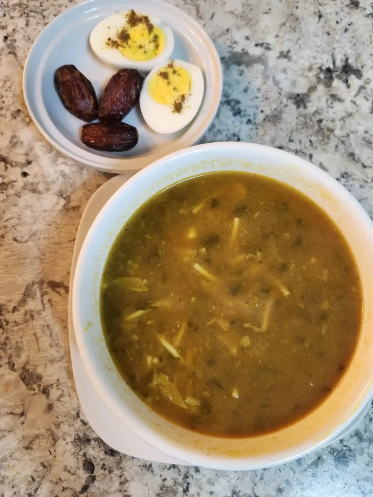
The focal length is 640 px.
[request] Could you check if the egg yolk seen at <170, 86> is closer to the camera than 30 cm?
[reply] No.
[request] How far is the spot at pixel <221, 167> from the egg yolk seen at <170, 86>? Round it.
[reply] Approximately 8 cm.
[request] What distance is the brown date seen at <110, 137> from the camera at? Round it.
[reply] Approximately 41 cm.
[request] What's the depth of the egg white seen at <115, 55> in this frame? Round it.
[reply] Approximately 42 cm.
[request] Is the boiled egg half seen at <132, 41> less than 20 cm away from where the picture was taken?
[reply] No.
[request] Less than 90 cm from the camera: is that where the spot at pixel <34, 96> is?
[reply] Yes.
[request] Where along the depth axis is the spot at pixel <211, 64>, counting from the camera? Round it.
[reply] Approximately 42 cm.
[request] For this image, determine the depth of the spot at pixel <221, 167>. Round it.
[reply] Approximately 38 cm.
